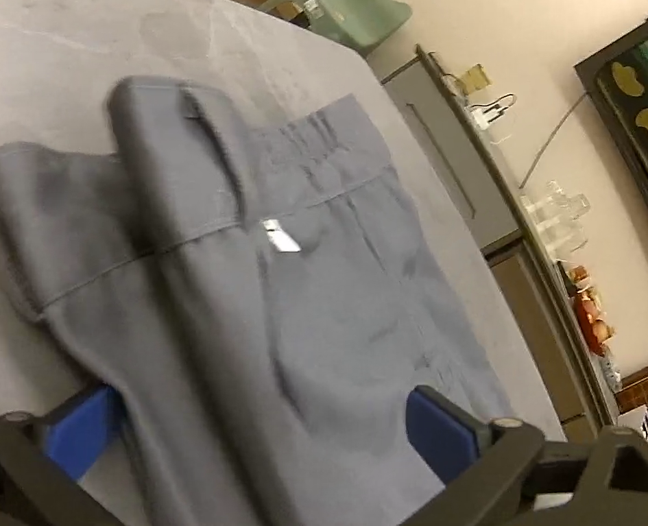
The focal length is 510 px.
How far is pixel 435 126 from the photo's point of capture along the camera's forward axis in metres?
1.47

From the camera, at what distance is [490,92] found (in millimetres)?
1682

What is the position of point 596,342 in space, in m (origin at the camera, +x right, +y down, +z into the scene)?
(0.885, 0.246, 1.470)

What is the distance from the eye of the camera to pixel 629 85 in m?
1.39

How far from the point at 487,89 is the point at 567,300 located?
30.69 inches

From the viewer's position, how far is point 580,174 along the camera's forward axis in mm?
1607

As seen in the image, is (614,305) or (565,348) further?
(614,305)

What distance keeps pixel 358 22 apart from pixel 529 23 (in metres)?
0.62

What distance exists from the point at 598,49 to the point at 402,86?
29.68 inches

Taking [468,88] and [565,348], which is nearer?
[565,348]

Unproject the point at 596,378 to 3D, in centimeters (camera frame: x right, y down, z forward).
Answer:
(84.4, 34.3, 137.9)

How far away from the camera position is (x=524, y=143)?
1.67 metres

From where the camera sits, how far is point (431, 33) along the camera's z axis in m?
1.73

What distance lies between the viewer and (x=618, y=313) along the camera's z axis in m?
1.63

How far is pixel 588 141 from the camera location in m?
1.57

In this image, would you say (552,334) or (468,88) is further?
(468,88)

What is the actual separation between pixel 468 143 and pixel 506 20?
0.58m
